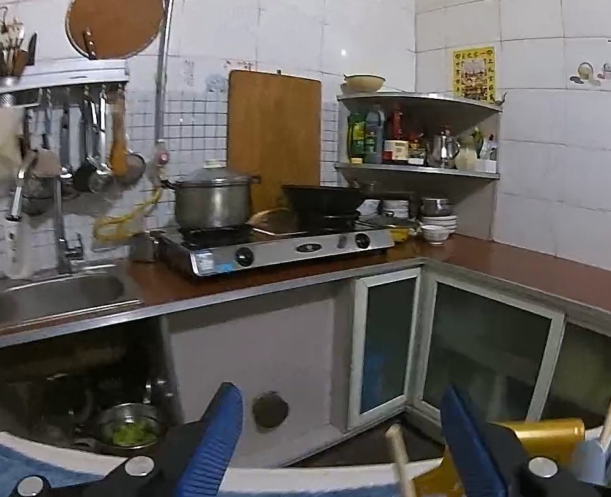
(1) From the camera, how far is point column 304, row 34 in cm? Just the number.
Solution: 157
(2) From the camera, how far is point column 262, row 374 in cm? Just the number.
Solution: 114
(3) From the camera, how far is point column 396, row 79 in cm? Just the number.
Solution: 191
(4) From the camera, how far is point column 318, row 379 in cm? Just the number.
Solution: 128
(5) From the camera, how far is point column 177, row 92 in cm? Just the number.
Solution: 133
